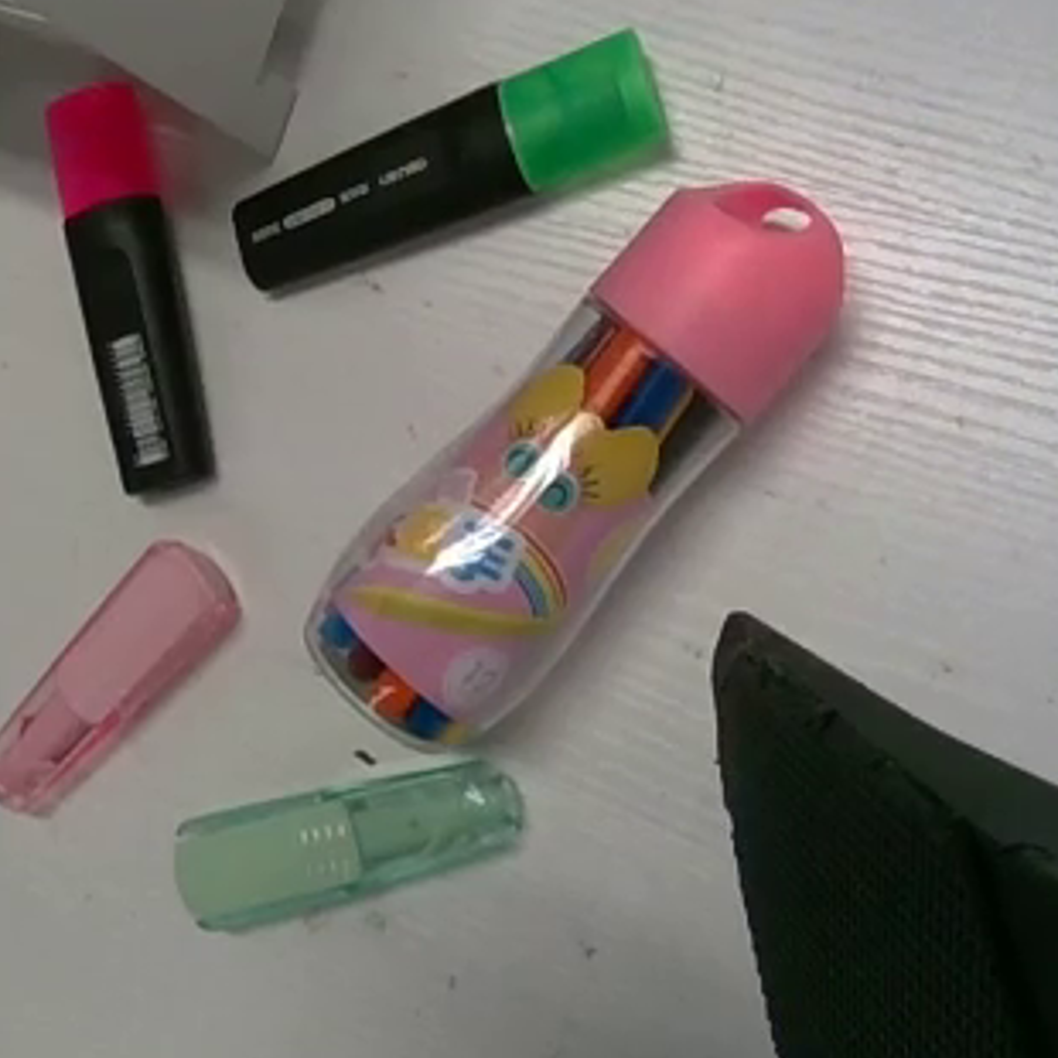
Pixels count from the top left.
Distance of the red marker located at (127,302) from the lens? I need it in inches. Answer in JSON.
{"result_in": 13.1}
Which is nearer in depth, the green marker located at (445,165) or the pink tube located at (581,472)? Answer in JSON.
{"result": "pink tube"}
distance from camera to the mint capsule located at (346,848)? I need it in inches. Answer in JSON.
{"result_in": 11.9}
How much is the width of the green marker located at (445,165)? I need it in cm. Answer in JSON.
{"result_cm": 2.8}
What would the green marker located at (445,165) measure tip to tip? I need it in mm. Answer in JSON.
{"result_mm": 105}
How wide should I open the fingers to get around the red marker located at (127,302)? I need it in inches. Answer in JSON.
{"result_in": 1.0}
